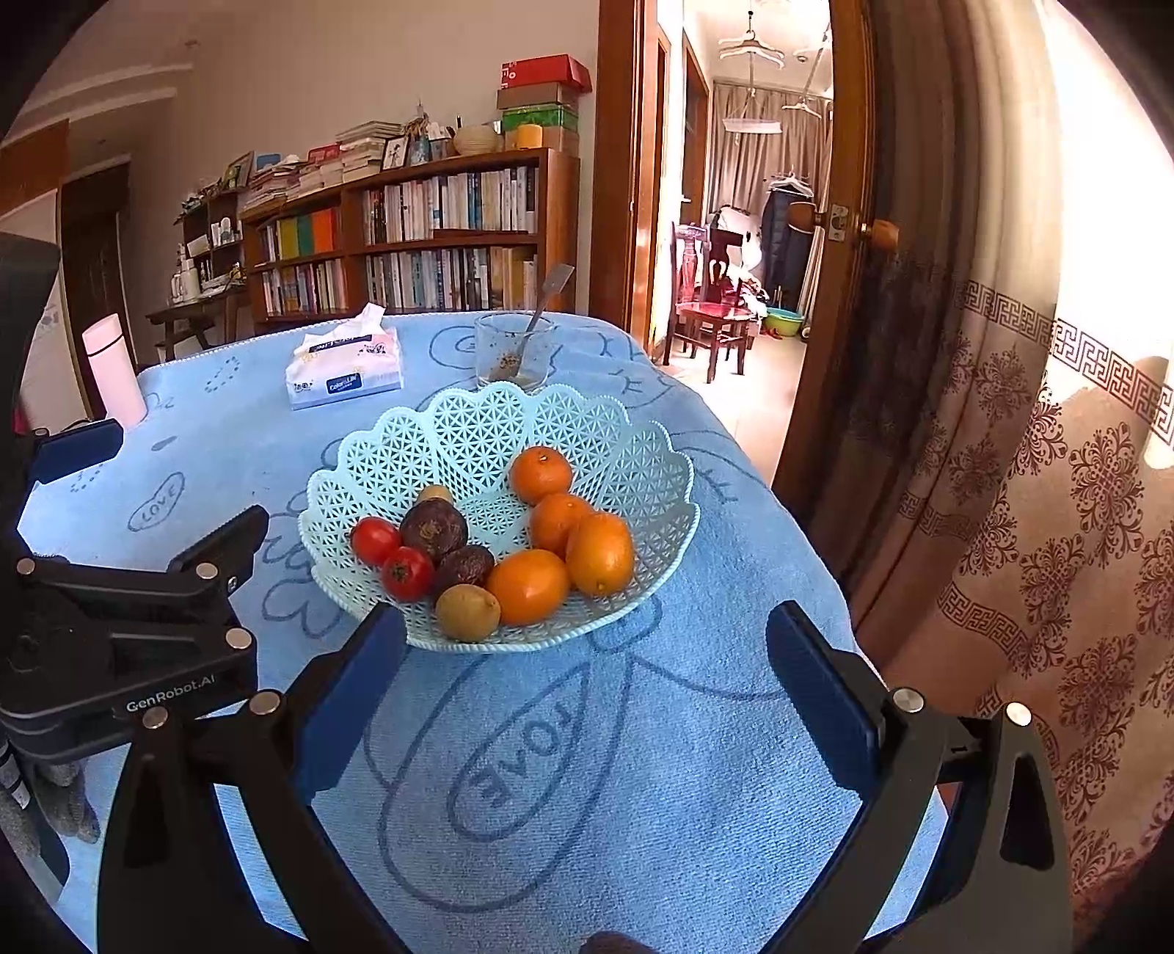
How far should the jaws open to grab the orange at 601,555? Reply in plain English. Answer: Best guess: 32 millimetres.
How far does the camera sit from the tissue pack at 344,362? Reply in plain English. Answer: 403 millimetres from the camera.
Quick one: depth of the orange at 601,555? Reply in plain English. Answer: Depth: 206 millimetres.
